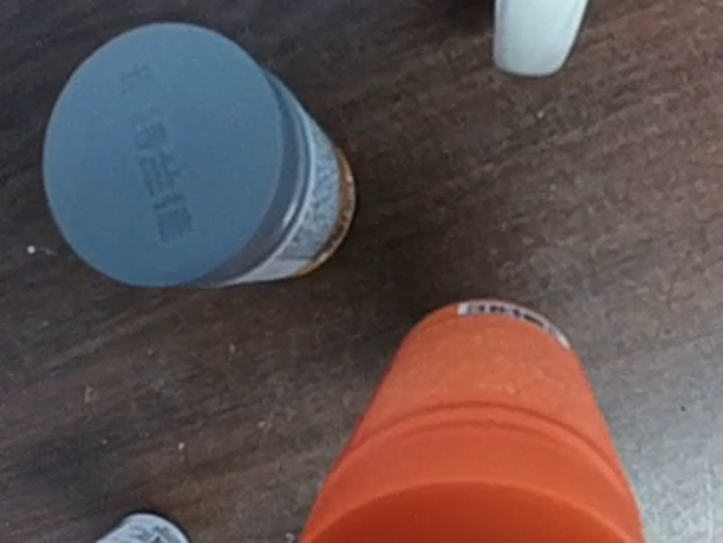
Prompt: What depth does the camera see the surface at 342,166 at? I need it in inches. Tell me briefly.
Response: Roughly 8.6 inches.

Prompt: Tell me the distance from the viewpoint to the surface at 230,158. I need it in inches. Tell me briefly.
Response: Roughly 5.1 inches.

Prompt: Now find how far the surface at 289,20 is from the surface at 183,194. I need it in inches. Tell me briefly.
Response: 5.1 inches

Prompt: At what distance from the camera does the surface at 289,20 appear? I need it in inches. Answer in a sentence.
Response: Its depth is about 9.4 inches.

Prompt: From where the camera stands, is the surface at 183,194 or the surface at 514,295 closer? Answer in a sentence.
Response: The surface at 183,194 is closer.

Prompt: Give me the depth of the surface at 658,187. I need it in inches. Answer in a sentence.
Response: It's 8.9 inches away.

